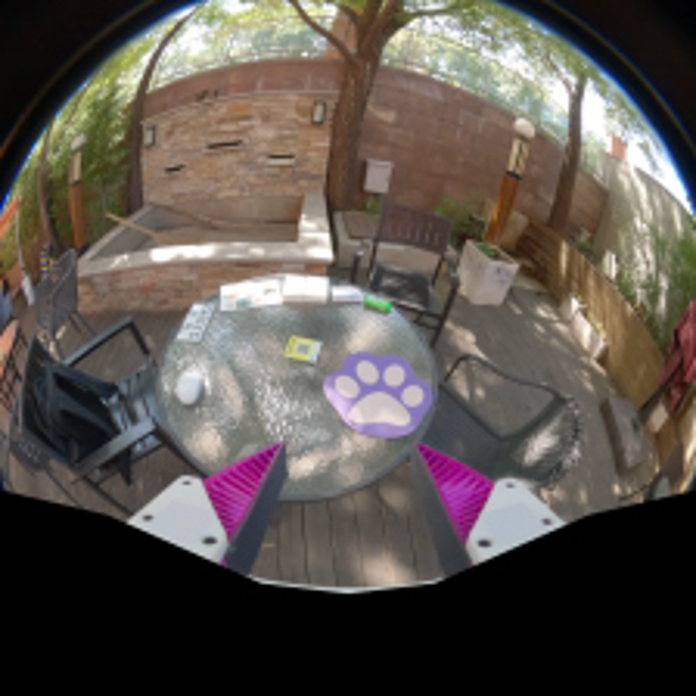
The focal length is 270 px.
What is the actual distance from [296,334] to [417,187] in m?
3.486

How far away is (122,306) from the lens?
5.566 ft

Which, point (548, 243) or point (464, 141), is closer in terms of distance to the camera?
point (464, 141)

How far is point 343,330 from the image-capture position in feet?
2.689

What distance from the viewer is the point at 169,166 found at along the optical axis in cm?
228.1

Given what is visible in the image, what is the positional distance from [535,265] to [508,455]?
3.857 metres

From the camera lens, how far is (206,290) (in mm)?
1740

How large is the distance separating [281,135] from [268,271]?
2097mm

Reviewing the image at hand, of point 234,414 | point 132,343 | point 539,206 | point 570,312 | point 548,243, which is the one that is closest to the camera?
point 234,414

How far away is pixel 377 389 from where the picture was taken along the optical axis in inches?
26.59

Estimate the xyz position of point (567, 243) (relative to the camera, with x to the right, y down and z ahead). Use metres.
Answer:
(3.077, -1.452, 2.635)

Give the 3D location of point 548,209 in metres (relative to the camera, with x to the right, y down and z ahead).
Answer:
(3.629, -2.493, 3.385)

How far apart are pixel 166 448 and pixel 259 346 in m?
0.977

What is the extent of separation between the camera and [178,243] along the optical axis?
2.552m

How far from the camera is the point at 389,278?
1.695m

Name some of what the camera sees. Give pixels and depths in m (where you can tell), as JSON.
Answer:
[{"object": "brick wall", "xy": [281, 141], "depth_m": 2.427}, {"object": "raised planter", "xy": [203, 243]}, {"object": "round glass-topped table", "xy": [265, 421]}, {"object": "tree trunk", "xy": [361, 110]}, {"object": "mouse", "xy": [191, 386], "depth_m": 0.563}]

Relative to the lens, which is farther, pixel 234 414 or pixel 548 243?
pixel 548 243

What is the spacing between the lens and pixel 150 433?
1.857 feet
